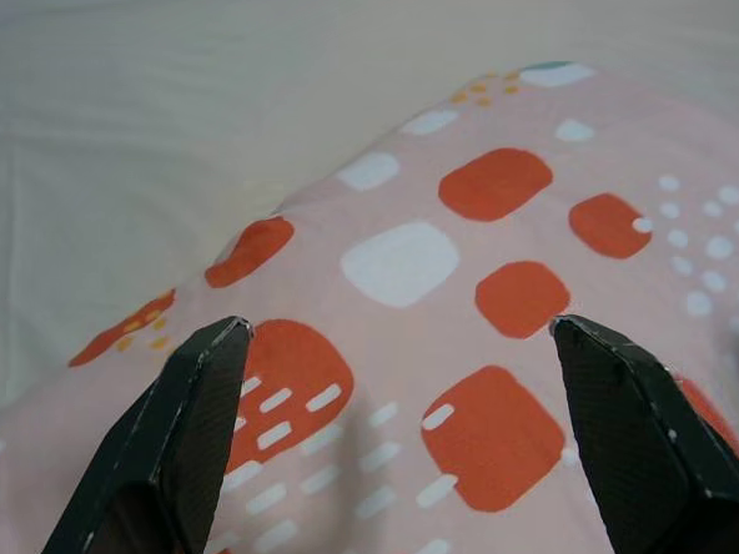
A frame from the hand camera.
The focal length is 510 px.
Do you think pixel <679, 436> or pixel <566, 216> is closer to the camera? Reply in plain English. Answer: Looks like pixel <679, 436>.
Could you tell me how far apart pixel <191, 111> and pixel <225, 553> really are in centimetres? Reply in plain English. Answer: I get 48.5 cm.
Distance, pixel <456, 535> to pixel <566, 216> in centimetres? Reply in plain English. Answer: Around 17.5 cm, point to point.
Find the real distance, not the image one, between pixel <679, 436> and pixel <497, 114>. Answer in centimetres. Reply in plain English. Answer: Approximately 30.5 cm.
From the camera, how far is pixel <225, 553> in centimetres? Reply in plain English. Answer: Approximately 19.5 cm.
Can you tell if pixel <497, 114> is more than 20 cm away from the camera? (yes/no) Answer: Yes
